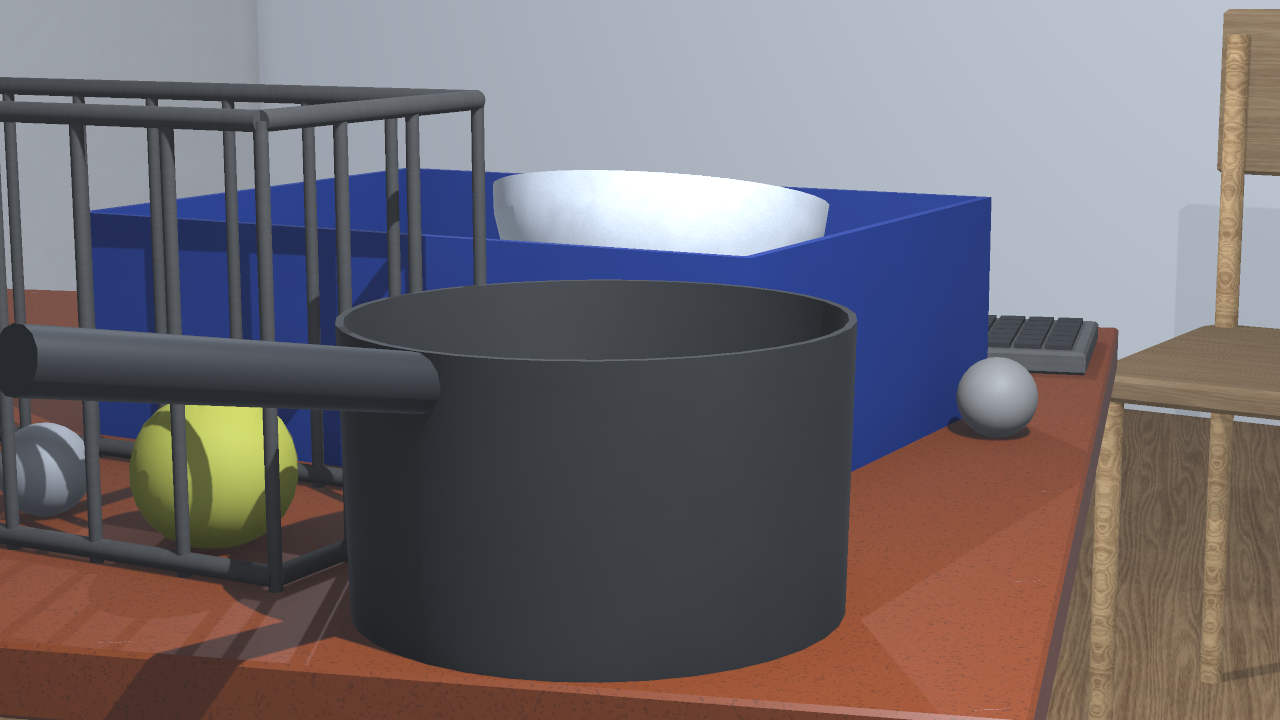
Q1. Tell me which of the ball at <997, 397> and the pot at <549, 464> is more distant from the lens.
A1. ball

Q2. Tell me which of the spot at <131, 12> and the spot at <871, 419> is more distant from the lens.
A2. spot at <131, 12>

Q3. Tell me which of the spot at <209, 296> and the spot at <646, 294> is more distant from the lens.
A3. spot at <209, 296>

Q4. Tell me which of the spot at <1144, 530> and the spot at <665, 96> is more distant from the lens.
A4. spot at <665, 96>

